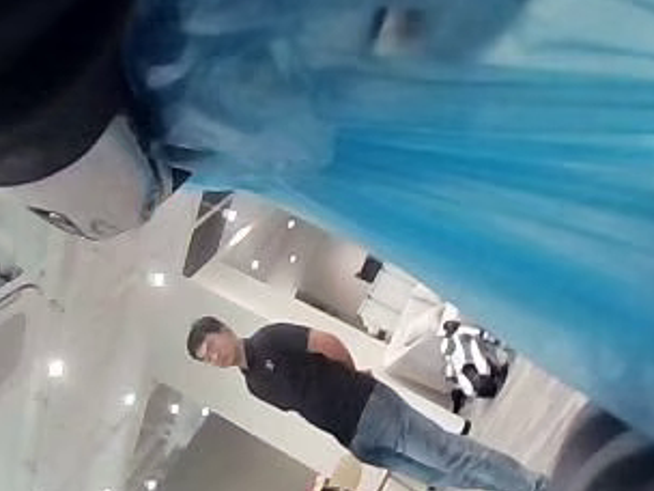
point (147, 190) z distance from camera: 10cm.
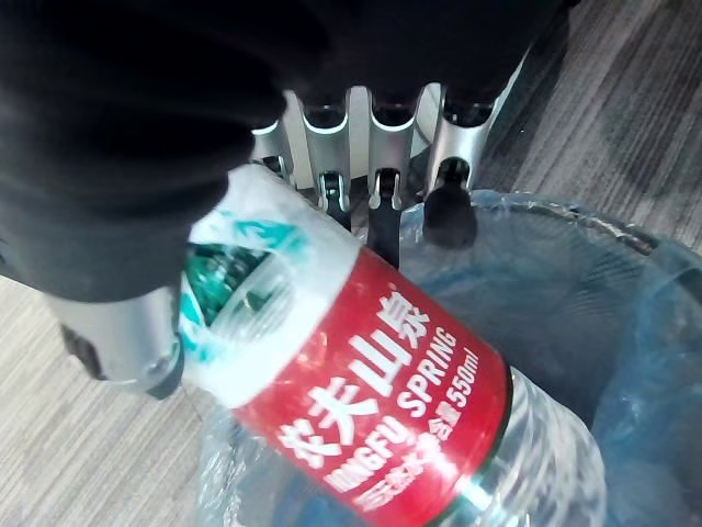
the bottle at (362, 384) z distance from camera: 6cm.
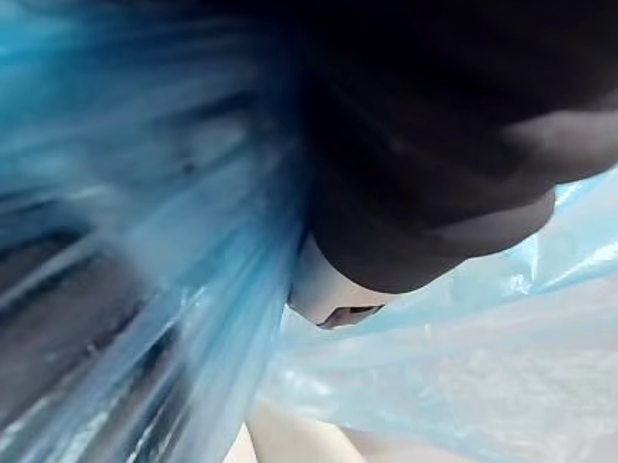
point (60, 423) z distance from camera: 8cm.
